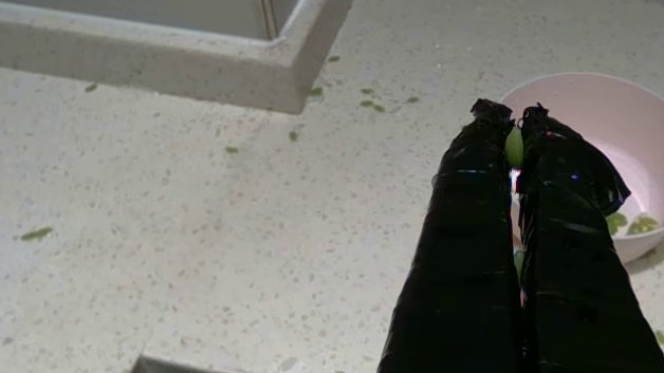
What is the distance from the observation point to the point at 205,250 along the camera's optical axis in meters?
0.378

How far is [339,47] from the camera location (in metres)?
0.481

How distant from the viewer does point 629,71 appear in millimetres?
447

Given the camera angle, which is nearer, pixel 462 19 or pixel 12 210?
pixel 12 210

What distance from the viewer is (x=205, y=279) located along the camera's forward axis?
1.203ft

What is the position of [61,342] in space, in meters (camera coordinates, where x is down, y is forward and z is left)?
(0.074, 0.350, 0.125)

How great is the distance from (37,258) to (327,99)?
0.185 m

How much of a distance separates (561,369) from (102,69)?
42.7 centimetres

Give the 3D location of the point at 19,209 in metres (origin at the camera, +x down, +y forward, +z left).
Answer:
(0.013, 0.406, 0.166)

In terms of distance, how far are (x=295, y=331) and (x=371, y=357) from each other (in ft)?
0.131

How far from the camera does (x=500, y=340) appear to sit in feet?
0.269

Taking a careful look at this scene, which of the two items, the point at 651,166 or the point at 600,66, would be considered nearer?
the point at 651,166

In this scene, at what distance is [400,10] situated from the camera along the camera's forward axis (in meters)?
0.504

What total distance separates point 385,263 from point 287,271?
51 mm

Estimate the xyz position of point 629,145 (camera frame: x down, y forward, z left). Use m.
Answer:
(-0.024, 0.384, -0.176)

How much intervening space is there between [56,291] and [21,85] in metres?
0.165

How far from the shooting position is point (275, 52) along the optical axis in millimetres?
418

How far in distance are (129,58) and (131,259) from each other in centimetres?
13.5

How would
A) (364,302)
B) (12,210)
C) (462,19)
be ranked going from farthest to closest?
(462,19), (12,210), (364,302)

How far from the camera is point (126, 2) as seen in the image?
430mm

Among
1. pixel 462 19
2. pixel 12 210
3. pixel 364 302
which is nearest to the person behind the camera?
pixel 364 302

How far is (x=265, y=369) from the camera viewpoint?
1.086 ft

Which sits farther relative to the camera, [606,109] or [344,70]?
[344,70]
